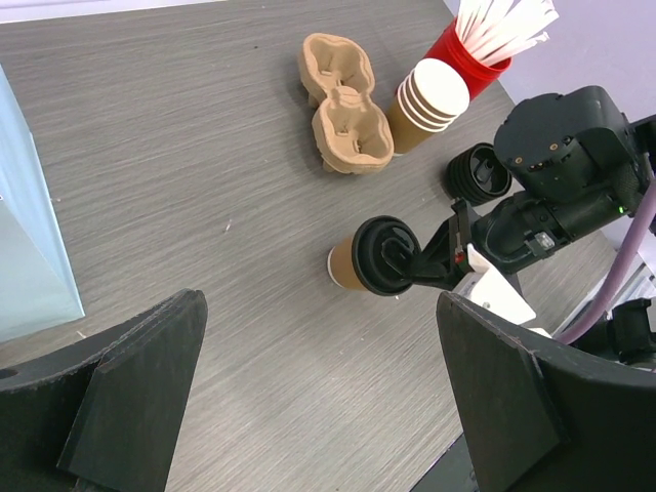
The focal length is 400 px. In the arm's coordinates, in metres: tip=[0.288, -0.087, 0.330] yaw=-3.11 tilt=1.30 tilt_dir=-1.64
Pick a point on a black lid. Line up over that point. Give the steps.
Black lid: at (385, 245)
Spot straight below the gripper: (208, 377)
Error right in the image: about 0.155 m
Error up in the image: about 0.131 m
Image right, in the arm's axes = (cos(yaw), sin(yaw)) = (cos(-3.11), sin(-3.11)) = (-1.000, -0.032)
Image up, in the arm's axes = (-sin(yaw), cos(yaw)) = (0.032, -1.000)
Move = error right * image right + error up * image up = 0.155 * (-1.000, -0.032) + 0.131 * (0.032, -1.000) = (-0.151, -0.136) m
New position = tip + move = (0.288, -0.087) + (-0.151, -0.136) = (0.137, -0.223) m
Distance to move = sqrt((-0.151)^2 + (-0.136)^2) = 0.203 m
Already lined up (within 0.02 m)? 0.203 >= 0.02, so no
